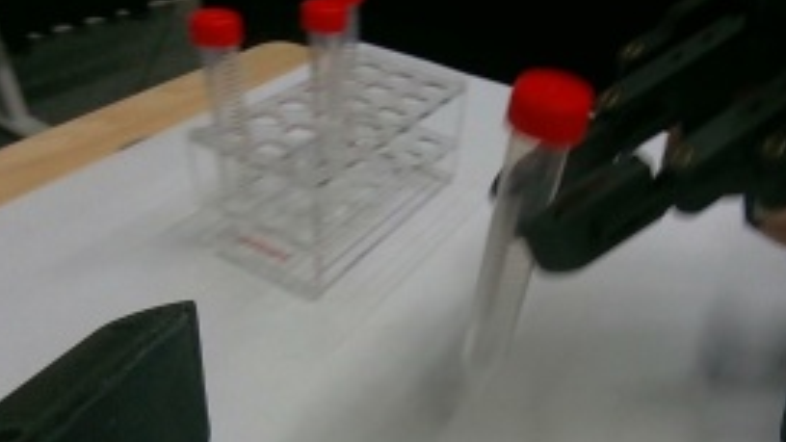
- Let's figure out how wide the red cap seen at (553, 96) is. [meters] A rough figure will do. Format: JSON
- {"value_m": 0.02}
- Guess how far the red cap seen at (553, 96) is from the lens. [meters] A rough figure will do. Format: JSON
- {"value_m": 0.16}
